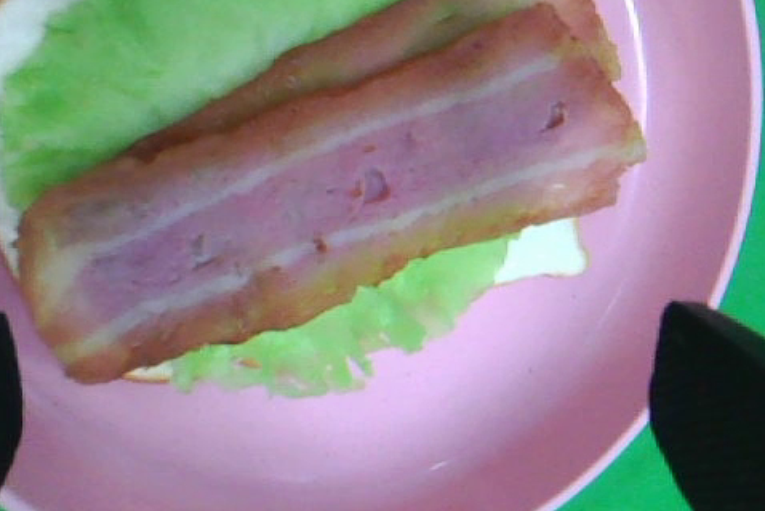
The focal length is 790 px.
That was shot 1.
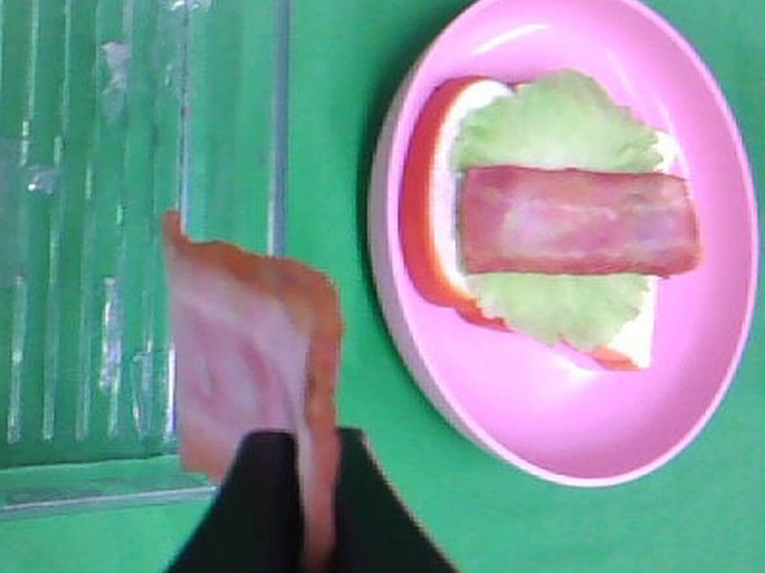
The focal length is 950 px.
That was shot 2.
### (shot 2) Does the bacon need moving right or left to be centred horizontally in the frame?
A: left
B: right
A

